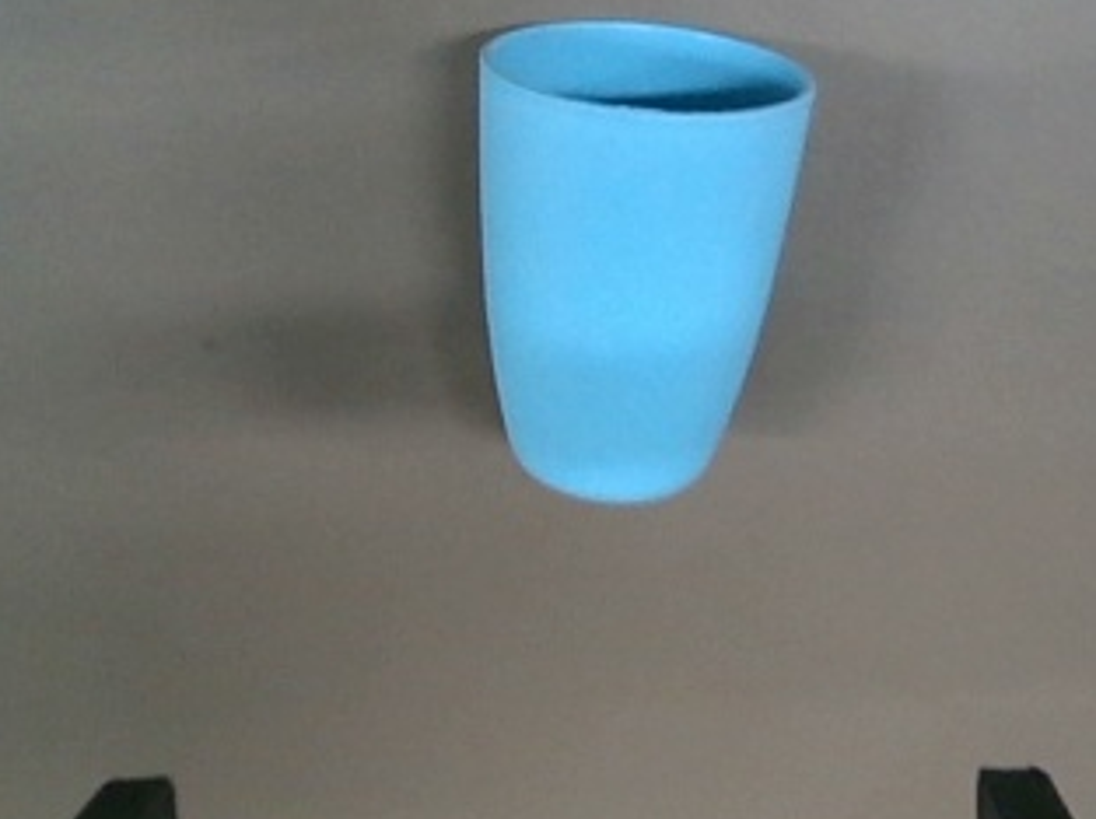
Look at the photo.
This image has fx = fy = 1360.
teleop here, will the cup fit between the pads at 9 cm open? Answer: yes
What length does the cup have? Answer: 12 cm.
